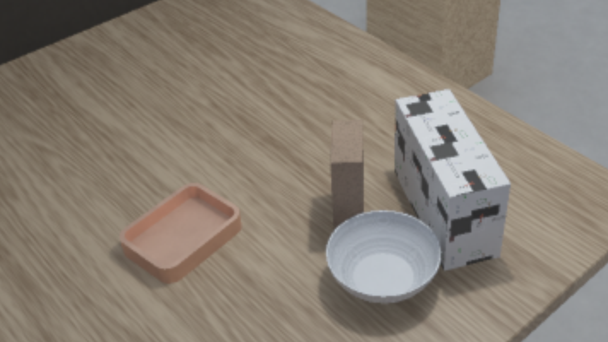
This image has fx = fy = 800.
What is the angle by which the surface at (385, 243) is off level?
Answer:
44 degrees
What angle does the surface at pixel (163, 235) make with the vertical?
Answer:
90 degrees
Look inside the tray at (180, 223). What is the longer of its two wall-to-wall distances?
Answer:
12cm
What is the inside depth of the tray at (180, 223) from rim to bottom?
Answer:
2cm
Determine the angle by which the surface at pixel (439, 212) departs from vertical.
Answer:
0 degrees
